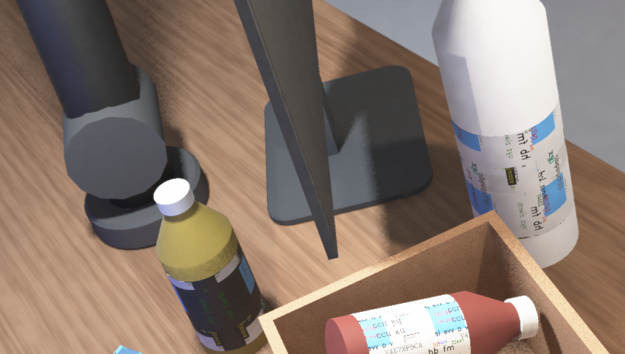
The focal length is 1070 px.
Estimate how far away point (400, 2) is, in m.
3.07
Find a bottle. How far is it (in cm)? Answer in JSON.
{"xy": [435, 327], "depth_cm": 73.4}
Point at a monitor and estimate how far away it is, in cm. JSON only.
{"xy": [354, 120], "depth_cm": 114.9}
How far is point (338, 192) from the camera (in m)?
1.07
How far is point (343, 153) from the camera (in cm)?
111.1
